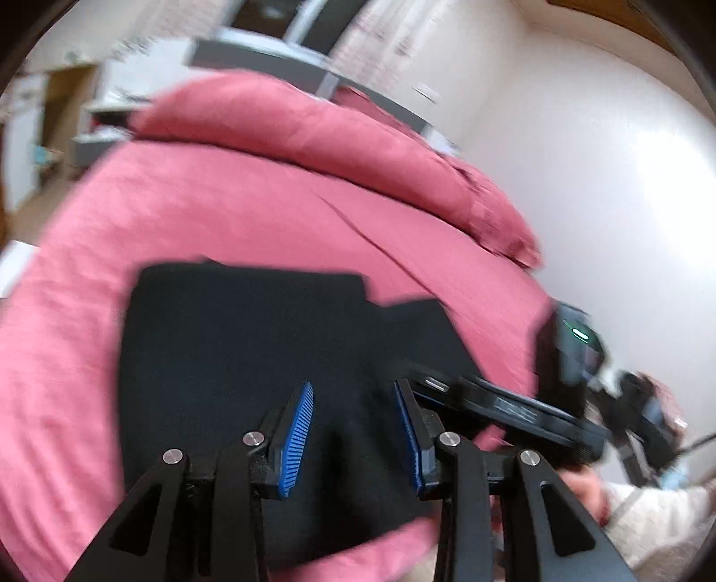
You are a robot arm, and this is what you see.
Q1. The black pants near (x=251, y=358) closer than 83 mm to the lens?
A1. No

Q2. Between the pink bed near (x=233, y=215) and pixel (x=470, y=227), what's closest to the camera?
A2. The pink bed near (x=233, y=215)

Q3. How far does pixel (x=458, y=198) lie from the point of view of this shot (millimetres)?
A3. Around 865 mm

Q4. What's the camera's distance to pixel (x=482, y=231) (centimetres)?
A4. Around 92.3 cm

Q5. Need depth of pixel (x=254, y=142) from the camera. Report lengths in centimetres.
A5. Around 54.7 cm

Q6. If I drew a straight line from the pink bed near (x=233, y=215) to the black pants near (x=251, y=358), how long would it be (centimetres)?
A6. Around 25.4 cm

